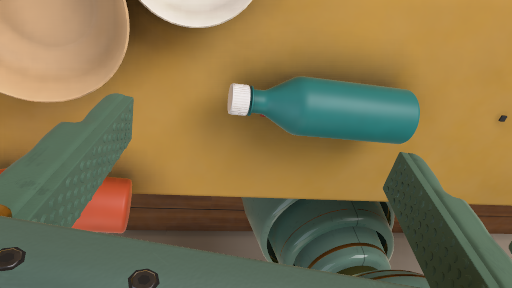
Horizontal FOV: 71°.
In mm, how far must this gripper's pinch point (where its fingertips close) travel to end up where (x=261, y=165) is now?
258

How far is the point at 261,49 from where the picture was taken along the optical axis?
13.19 inches

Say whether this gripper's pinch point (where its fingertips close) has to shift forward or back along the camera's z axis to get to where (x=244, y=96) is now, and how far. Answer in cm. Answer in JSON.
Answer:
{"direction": "forward", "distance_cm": 16.4}

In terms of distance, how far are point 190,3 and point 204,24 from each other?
25 millimetres

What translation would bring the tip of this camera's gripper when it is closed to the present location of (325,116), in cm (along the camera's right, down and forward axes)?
(5.8, -2.5, 16.9)

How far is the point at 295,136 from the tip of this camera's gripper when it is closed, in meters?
0.246

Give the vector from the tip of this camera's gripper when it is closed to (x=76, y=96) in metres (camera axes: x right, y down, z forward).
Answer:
(-0.146, -0.038, 0.133)

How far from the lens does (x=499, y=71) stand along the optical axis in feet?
1.279

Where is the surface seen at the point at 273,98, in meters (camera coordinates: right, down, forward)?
(0.016, -0.041, 0.323)

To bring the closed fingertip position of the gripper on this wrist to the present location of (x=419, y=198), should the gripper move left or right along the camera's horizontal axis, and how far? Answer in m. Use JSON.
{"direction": "right", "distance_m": 0.055}

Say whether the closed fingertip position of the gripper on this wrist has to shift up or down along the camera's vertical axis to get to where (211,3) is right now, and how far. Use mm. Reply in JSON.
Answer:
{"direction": "up", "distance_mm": 115}

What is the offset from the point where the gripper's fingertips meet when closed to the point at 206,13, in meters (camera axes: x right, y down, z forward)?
(-0.044, -0.106, 0.139)

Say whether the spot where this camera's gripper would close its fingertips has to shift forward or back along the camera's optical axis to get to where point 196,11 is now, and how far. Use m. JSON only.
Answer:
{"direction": "forward", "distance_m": 0.141}

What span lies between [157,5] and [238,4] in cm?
6.3

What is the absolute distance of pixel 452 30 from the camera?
0.354m

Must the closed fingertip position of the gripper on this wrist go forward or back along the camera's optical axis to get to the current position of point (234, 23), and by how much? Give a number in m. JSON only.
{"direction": "forward", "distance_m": 0.166}

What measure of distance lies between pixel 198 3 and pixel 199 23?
2.2 cm

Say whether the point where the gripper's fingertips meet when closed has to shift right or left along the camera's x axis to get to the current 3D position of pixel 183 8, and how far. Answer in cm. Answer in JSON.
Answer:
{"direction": "left", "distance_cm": 6.3}

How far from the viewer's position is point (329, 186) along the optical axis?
1.458 ft

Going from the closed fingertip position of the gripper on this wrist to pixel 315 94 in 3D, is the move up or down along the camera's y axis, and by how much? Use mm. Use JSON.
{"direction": "up", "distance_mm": 44}
